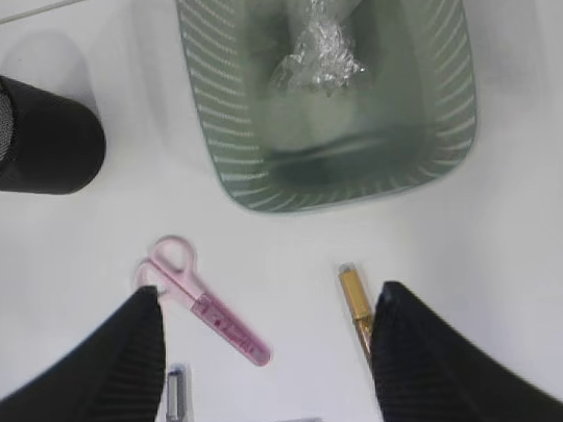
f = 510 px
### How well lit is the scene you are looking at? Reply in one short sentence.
The scene is brightly and fairly evenly lit, with only soft shadows.

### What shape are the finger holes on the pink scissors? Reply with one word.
Oval

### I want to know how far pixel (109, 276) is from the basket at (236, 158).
159 mm.

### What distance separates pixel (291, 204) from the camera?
321 mm.

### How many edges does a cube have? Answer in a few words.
Twelve edges

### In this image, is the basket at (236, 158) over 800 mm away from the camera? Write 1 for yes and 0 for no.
0

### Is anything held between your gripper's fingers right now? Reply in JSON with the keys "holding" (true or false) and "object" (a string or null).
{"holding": false, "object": null}

